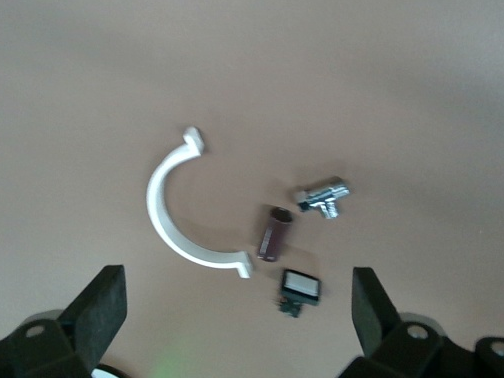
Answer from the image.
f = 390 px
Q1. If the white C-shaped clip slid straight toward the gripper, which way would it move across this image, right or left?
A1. right

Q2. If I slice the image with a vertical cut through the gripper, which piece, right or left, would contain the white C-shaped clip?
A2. left

